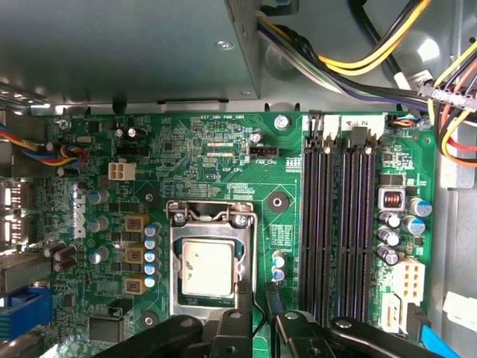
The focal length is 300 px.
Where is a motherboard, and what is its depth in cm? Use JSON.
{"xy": [202, 156], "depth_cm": 17.3}
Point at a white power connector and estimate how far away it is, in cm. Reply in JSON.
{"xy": [409, 280], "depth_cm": 14.7}
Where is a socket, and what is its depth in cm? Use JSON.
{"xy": [210, 254], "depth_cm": 16.8}
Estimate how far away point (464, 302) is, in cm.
15.5
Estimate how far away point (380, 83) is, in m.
0.17
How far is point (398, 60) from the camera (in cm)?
16.5
